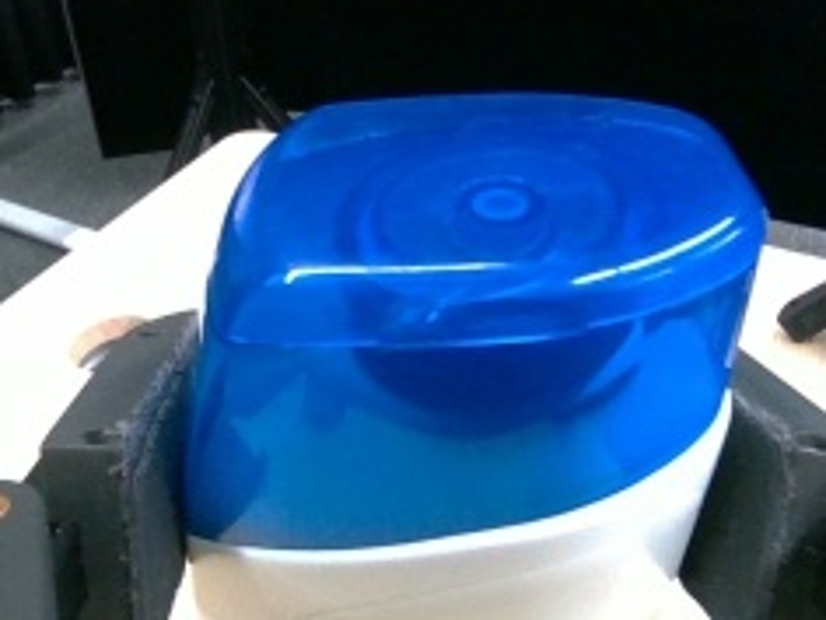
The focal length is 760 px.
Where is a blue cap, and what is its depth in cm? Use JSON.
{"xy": [481, 274], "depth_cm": 6.2}
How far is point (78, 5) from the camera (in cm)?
150.7
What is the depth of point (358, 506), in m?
0.07
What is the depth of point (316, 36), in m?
1.26
